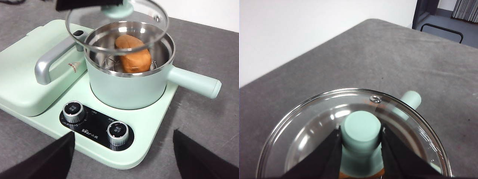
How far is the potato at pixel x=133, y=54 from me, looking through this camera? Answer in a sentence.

The range from the camera to the potato at pixel x=133, y=54 is 0.323 meters.

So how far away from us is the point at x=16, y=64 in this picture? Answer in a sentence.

Seen from the camera, the point at x=16, y=64 lies at a depth of 0.380 meters.

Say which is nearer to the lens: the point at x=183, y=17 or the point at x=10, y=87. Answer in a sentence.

Looking at the point at x=183, y=17 and the point at x=10, y=87, what sits nearer the lens is the point at x=10, y=87.

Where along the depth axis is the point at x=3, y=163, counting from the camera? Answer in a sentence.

From the lens, the point at x=3, y=163 is about 0.336 meters away.

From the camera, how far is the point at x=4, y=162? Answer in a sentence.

The point at x=4, y=162 appears at a camera distance of 0.338 meters.

